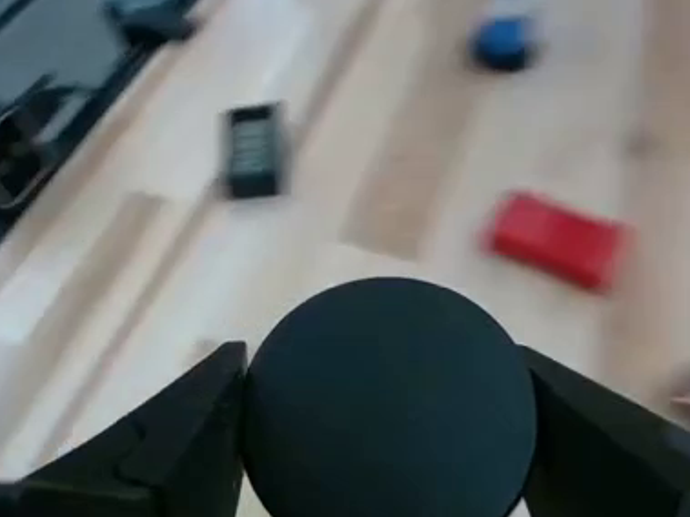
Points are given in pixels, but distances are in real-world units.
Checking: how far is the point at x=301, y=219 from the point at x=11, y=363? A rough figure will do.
166 millimeters
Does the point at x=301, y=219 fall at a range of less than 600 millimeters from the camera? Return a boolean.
true
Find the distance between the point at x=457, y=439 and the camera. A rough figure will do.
82 millimeters
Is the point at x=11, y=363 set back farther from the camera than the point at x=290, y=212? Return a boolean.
false
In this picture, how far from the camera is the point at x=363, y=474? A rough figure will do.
81 millimeters
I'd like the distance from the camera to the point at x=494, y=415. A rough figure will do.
84 millimeters
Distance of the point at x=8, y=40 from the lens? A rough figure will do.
1888 millimeters
